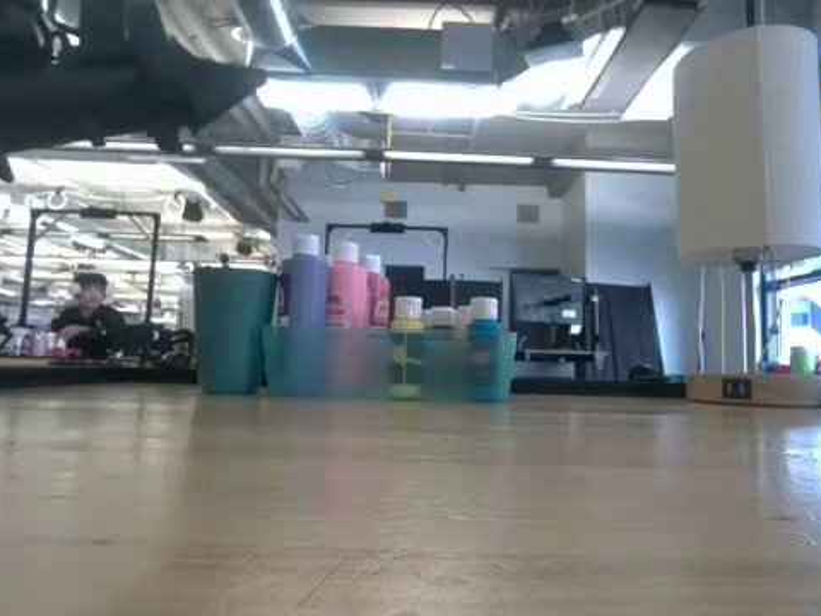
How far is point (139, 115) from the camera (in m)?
0.428
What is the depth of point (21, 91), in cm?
38.9
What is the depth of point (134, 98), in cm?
42.0
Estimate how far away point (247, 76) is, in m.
0.469
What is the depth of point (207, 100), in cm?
44.5
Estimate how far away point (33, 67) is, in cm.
39.9
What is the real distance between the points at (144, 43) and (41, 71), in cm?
9.9
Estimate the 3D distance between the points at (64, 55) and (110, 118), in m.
0.050
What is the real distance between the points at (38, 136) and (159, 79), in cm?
11.7
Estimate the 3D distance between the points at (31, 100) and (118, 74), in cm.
6.0
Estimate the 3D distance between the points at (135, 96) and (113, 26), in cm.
5.3
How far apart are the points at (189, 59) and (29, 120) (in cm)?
12.1
